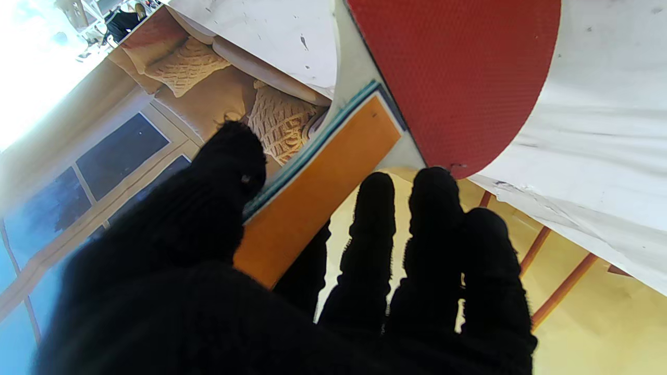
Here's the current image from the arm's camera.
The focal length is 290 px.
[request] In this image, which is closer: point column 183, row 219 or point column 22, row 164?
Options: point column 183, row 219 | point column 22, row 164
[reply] point column 183, row 219
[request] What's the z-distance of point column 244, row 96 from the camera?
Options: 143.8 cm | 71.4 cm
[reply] 71.4 cm
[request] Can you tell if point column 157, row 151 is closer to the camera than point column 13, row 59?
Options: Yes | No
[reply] Yes
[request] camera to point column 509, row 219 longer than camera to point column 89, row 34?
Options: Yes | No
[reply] No
